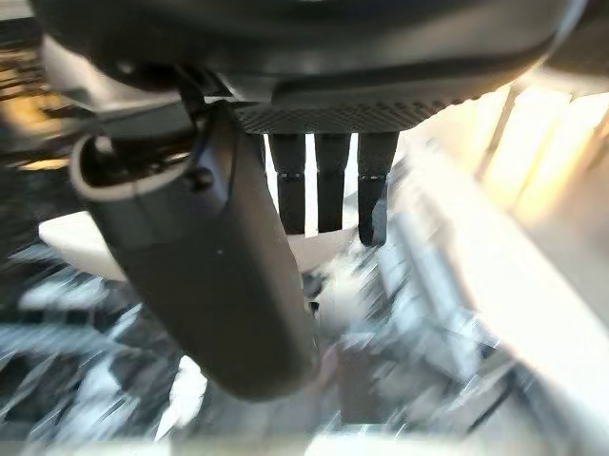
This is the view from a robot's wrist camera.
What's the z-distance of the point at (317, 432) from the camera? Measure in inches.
about 9.8 in

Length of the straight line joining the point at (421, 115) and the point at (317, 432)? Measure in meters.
about 0.267 m

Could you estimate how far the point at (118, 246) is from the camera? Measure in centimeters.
about 5.3 cm

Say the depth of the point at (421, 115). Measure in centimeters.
about 6.7 cm

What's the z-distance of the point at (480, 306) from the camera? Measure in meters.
about 0.314 m

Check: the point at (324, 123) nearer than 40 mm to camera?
no

